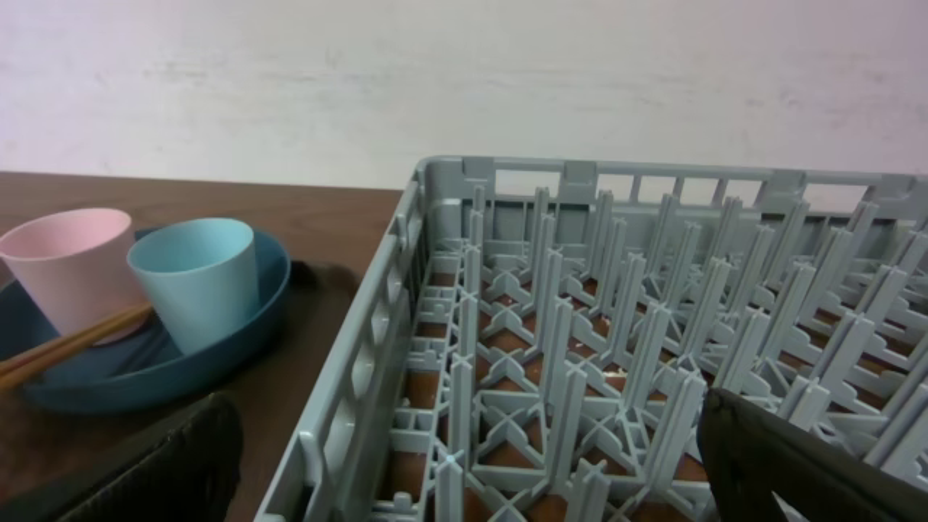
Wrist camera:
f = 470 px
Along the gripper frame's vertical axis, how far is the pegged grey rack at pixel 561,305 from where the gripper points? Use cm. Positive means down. 6
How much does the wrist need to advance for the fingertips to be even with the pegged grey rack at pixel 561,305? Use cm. 16
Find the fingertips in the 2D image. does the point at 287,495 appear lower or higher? lower
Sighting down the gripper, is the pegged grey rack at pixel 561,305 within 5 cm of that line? no
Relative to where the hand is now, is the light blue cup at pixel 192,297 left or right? left
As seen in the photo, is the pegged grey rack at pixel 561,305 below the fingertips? no
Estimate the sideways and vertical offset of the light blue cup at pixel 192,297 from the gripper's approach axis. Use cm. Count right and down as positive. -17, 7
